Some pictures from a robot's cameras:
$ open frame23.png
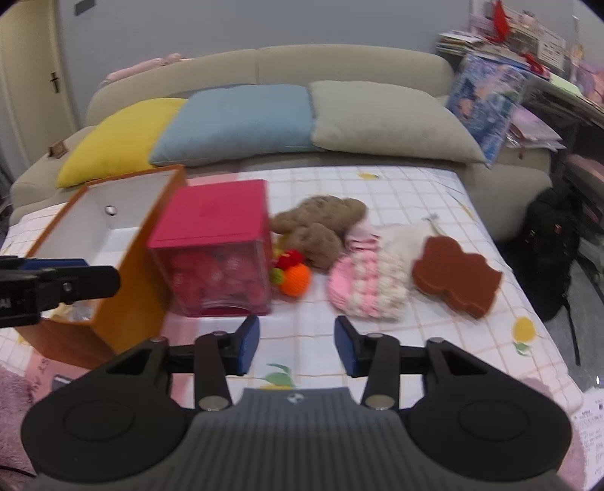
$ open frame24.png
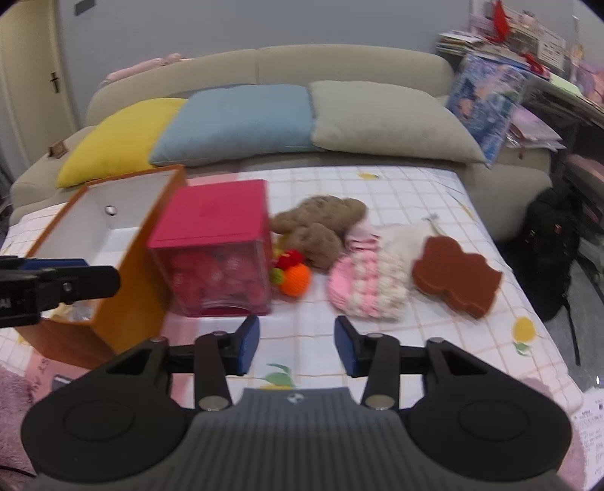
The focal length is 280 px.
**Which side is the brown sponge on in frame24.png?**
Right.

